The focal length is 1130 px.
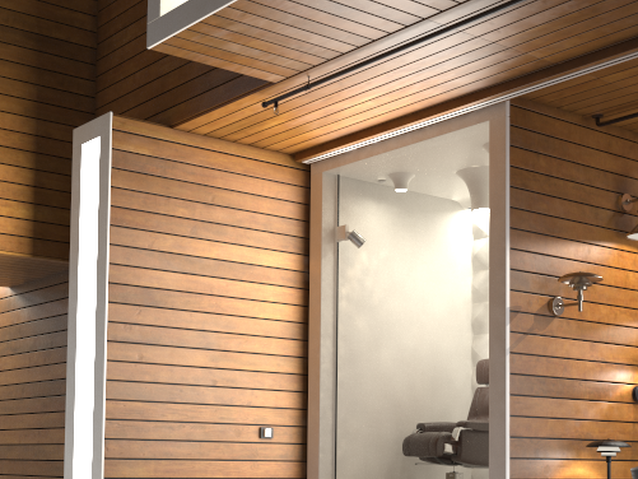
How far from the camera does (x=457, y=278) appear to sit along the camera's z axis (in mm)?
9650

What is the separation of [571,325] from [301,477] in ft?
7.87

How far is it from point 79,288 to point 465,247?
11.3ft

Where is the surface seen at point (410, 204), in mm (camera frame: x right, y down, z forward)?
(753, -280, 9419)

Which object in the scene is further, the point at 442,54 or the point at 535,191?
the point at 535,191

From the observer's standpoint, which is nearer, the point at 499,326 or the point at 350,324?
the point at 499,326

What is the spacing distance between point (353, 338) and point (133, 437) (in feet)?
6.64

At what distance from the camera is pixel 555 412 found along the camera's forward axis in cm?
737

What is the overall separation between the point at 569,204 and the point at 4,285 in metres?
5.14

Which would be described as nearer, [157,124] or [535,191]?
[535,191]

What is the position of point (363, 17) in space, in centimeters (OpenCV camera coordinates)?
(24, -118, 626)

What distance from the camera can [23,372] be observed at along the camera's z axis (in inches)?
384

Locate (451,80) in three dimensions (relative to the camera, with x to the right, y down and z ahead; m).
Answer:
(0.82, -0.98, 7.24)

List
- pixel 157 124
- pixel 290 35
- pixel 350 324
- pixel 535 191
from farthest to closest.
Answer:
pixel 350 324
pixel 157 124
pixel 535 191
pixel 290 35

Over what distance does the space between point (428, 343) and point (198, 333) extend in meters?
2.16

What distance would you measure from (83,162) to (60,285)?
5.15ft

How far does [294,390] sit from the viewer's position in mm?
8609

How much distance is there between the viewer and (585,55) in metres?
6.80

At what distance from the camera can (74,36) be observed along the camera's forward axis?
9222mm

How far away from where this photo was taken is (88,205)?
807cm

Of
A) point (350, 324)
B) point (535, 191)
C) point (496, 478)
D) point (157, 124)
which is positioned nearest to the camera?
point (496, 478)

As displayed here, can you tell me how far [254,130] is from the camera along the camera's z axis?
831 centimetres

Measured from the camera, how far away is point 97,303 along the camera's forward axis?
779 cm
